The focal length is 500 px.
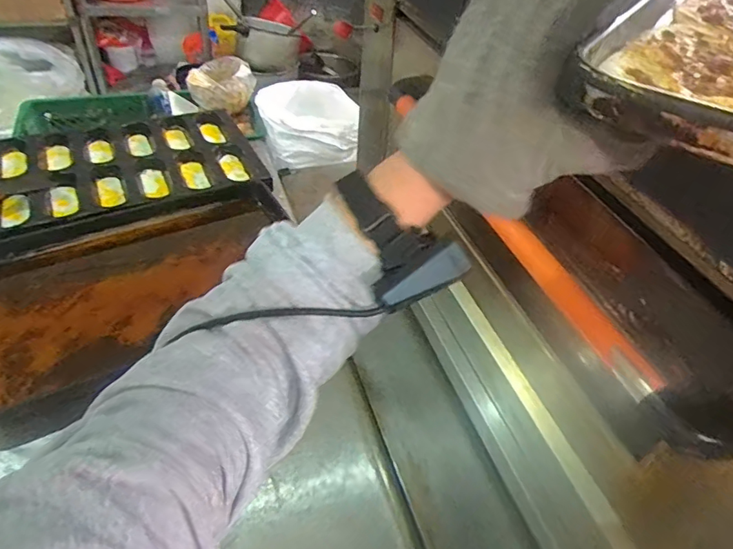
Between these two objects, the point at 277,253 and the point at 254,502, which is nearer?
the point at 277,253

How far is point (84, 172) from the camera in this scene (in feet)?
3.836

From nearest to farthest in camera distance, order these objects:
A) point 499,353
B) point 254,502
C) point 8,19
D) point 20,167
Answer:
point 254,502 < point 499,353 < point 20,167 < point 8,19

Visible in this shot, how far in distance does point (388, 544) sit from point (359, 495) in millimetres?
78

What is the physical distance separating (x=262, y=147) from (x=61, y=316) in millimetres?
740

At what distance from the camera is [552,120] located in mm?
307

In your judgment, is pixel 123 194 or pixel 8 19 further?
pixel 8 19

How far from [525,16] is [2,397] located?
2.914 ft

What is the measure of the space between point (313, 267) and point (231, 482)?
140mm

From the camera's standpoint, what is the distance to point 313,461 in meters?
0.743

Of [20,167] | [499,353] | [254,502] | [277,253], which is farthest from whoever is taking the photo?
[20,167]

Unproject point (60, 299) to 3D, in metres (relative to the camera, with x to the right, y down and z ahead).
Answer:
(-0.544, 0.044, 0.903)

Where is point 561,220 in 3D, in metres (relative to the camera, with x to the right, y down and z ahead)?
(0.222, -0.062, 0.572)

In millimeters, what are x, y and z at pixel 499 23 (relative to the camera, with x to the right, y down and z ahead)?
(80, -151, 301)

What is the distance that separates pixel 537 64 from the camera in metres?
0.294

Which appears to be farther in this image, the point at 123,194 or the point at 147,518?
the point at 123,194

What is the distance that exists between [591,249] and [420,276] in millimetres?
275

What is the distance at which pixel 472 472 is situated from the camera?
0.794 metres

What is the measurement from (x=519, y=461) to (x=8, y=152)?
1262 mm

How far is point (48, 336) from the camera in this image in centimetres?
84.1

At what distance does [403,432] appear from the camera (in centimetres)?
83.0

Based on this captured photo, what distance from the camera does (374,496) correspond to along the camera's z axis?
0.725 m

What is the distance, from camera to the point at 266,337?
0.335 metres
